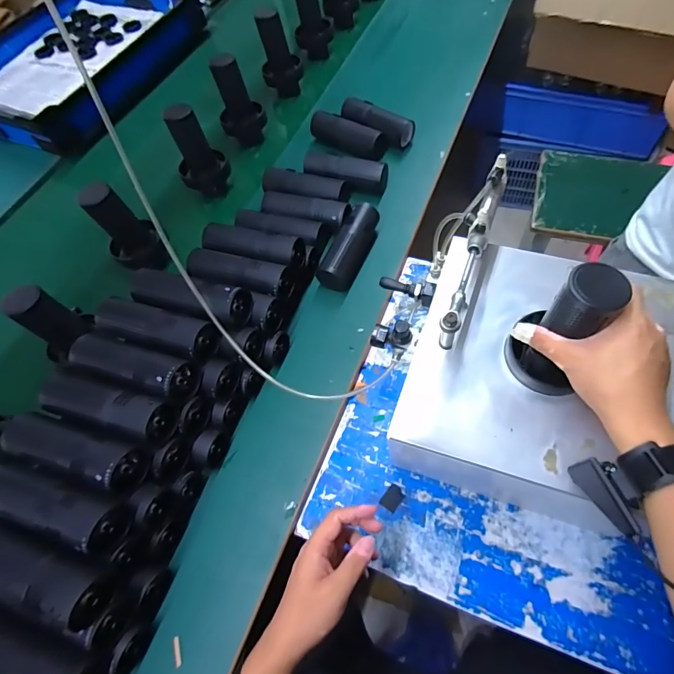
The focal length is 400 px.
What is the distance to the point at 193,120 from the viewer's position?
31.87 inches

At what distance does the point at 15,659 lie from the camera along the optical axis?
439mm

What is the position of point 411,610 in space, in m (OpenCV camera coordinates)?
(0.212, 0.772, 1.087)

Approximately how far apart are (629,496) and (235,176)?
90.3 centimetres

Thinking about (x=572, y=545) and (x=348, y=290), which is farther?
(x=348, y=290)

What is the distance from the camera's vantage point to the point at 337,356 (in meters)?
0.663

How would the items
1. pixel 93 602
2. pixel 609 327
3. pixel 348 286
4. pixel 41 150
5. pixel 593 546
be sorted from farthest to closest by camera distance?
pixel 41 150, pixel 348 286, pixel 593 546, pixel 93 602, pixel 609 327

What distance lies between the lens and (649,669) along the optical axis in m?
0.420

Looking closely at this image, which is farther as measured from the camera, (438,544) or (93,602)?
(438,544)

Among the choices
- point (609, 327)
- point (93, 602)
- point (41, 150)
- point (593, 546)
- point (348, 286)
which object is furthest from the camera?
point (41, 150)

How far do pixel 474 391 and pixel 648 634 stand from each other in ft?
1.176

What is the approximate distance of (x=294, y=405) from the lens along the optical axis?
2.037 ft

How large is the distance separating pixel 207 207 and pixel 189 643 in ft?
2.677

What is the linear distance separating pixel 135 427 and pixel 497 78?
61.33 inches

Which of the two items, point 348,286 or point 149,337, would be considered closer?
point 149,337

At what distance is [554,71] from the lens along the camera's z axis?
1315 mm

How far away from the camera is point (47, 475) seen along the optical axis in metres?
0.473

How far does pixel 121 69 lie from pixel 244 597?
1.264 meters

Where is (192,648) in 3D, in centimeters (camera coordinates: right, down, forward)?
(-17.3, 37.9, 49.2)

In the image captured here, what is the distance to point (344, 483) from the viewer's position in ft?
1.884

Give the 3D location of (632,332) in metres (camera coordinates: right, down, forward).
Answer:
(0.268, -0.003, 0.343)

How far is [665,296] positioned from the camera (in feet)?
1.525

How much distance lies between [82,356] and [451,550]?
542 millimetres
